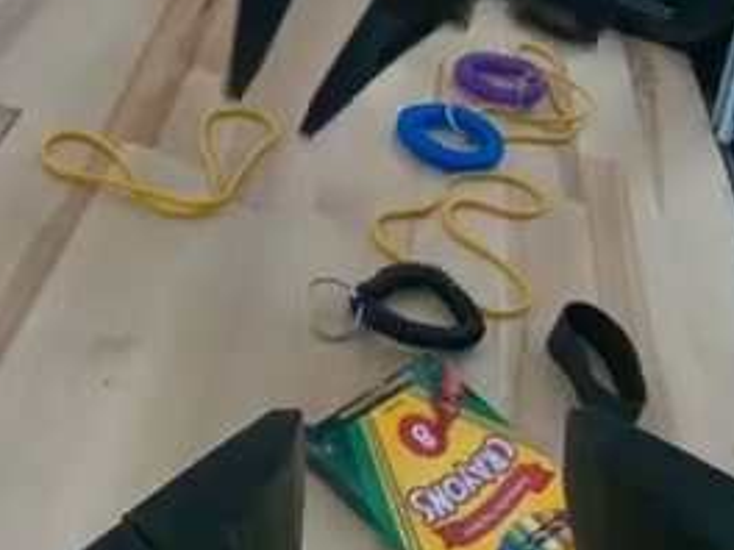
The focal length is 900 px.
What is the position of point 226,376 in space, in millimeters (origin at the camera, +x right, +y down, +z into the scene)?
(-49, 36, 316)

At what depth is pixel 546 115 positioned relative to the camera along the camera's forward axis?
513 millimetres

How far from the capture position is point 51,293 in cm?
32.0

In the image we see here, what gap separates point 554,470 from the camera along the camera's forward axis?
0.312 meters

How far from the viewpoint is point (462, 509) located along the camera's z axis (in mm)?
288

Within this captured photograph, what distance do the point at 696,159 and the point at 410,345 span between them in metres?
0.270

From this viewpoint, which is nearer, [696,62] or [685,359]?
[685,359]

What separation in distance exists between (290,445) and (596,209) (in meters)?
0.391

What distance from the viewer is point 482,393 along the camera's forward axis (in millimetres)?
345

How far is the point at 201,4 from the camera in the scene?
19.36 inches

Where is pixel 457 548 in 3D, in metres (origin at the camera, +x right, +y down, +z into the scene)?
(0.028, 0.084, 0.277)

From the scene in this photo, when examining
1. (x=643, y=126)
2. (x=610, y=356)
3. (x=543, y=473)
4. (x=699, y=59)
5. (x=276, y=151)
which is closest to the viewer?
(x=543, y=473)

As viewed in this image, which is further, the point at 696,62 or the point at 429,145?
the point at 696,62

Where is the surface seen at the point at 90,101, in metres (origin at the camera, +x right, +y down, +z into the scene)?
(-0.124, -0.078, 0.404)

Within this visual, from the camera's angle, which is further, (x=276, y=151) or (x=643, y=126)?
(x=643, y=126)

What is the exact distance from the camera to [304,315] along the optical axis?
0.348 meters

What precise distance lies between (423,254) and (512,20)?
25.2 cm

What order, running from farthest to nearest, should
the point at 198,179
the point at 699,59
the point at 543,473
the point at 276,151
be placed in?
the point at 699,59 → the point at 276,151 → the point at 198,179 → the point at 543,473

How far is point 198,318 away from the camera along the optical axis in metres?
0.331

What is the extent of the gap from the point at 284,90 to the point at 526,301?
16.6 cm

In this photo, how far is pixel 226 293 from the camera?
0.344 m

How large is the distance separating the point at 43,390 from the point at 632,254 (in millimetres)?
283

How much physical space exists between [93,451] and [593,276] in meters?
0.242
